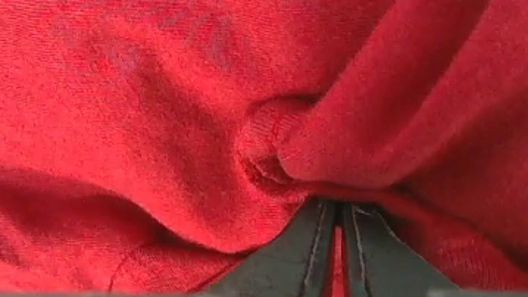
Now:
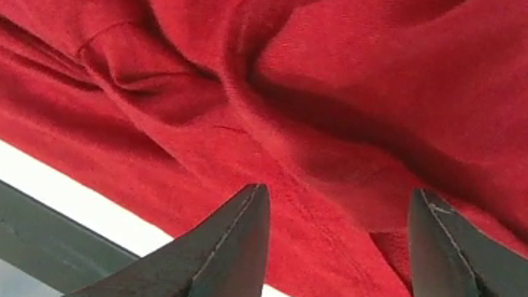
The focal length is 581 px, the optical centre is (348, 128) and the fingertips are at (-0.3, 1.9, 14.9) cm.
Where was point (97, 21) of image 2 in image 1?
[104, 265]
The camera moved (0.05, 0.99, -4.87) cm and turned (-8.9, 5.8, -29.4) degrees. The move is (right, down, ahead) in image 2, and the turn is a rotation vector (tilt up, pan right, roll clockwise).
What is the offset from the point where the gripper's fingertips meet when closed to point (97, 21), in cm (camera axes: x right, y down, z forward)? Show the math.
In image 1: (104, 265)
Lens distortion: small
Without the rotation = (104, 265) rotated by (8.9, -5.8, 29.4) degrees = (21, 23)
Shift in x = 21 - 97 = -76 px
Pixels from centre = 21 - 348 = -327 px
Depth = (focal length * move right - pixels from centre * move ahead) / shift = (581 * 0.05 - (-327) * (-4.87)) / (-76) = (29.05 - 1592.49) / (-76) = -1563.44 / (-76) = 20.6 cm
Right of the camera = (x - centre x) * depth / focal length = (97 - 348) * 20.6 / 581 = -8.9 cm
Down from the camera = (y - centre y) * depth / focal length = (21 - 128) * 20.6 / 581 = -3.8 cm
Offset = (right, down, depth) - fingertips = (-8.9, -3.8, 20.6) - (-0.3, 1.9, 14.9) = (-8.6, -5.7, 5.7) cm
If I closed now, would that point be between the fingertips? no
